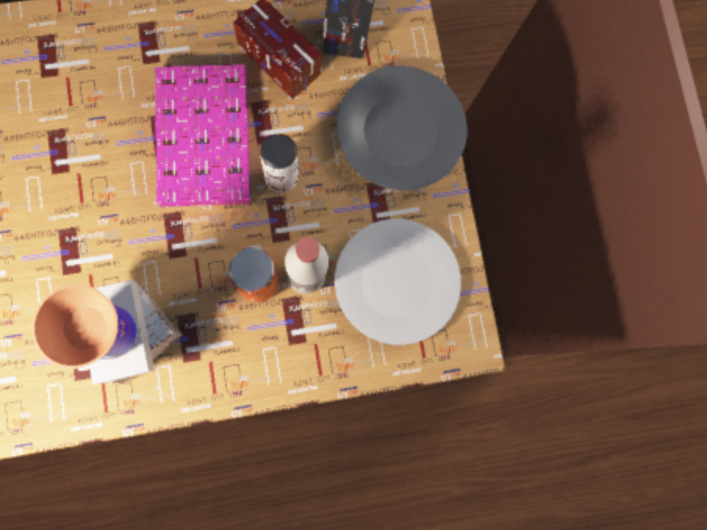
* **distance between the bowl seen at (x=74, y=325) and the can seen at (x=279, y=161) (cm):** 35.1
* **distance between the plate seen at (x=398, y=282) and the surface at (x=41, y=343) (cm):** 52.8
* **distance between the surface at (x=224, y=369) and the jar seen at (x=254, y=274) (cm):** 19.5
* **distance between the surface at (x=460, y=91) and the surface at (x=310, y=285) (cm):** 135.5
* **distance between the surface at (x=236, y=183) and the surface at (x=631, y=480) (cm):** 154.9
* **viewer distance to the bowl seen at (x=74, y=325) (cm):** 76.2
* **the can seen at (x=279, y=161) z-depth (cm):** 91.3
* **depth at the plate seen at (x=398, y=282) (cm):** 103.1
